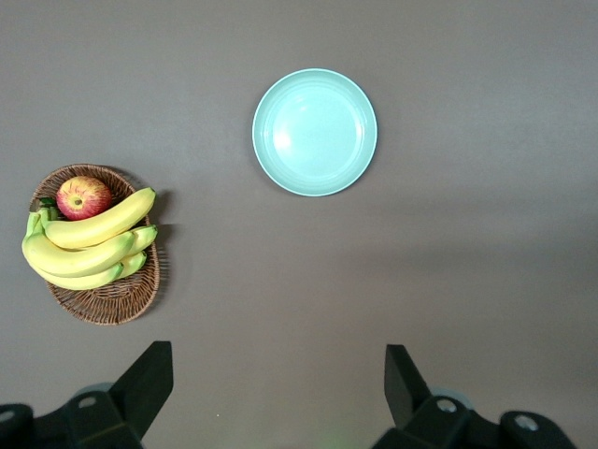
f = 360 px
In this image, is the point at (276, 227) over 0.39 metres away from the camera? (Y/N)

Y

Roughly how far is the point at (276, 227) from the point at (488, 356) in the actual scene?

The distance is about 0.456 metres.

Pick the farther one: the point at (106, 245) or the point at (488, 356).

The point at (488, 356) is further away.

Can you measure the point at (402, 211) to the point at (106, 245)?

The distance is about 0.475 metres.

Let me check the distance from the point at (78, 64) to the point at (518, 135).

~0.735 metres

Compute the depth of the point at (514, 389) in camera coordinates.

The depth is 0.671 metres.

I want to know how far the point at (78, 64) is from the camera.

Close to 0.591 metres.

